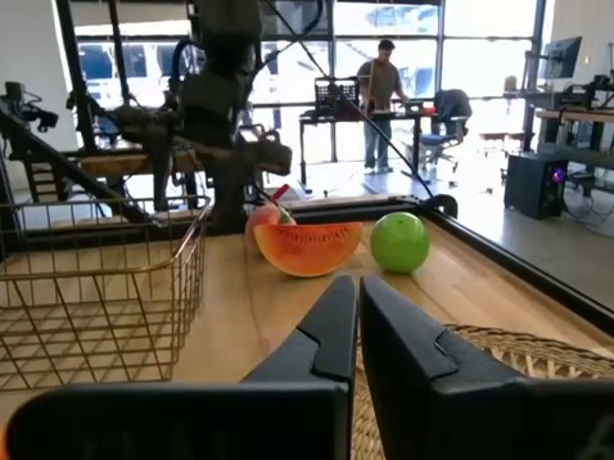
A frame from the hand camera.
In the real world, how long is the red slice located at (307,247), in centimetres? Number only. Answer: 13.1
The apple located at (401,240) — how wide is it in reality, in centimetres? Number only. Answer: 7.7
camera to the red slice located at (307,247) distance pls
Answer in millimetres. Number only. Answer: 553
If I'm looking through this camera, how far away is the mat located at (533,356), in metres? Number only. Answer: 0.379
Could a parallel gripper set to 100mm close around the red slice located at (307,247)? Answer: Yep.
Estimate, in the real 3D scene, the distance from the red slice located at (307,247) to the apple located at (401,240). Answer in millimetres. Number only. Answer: 123
